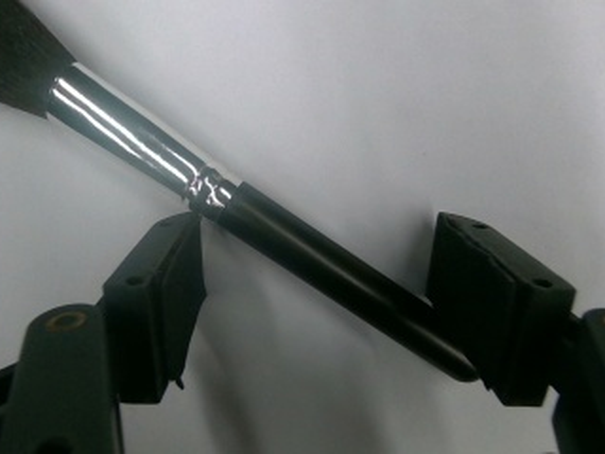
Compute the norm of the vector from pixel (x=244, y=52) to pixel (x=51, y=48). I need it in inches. approx. 1.6 inches
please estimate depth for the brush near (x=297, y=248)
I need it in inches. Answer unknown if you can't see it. approx. 3.5 inches
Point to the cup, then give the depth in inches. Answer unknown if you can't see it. unknown
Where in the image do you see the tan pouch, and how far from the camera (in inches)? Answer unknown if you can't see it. unknown
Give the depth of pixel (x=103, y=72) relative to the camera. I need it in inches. approx. 3.8 inches
